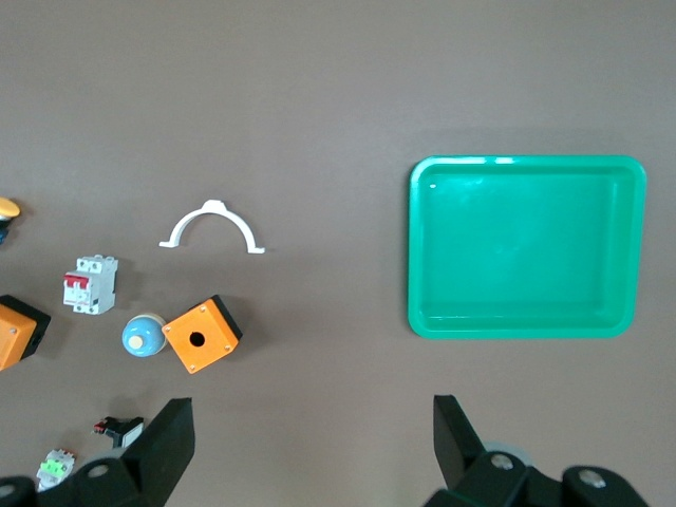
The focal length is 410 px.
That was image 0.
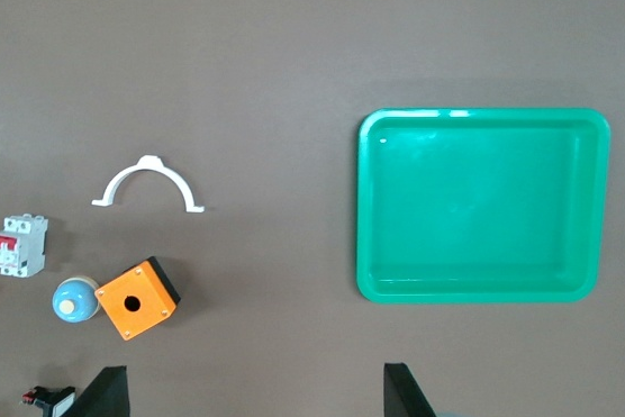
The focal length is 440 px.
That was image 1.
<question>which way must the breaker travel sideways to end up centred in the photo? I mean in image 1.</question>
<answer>right</answer>
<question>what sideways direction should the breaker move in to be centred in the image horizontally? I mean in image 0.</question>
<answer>right</answer>
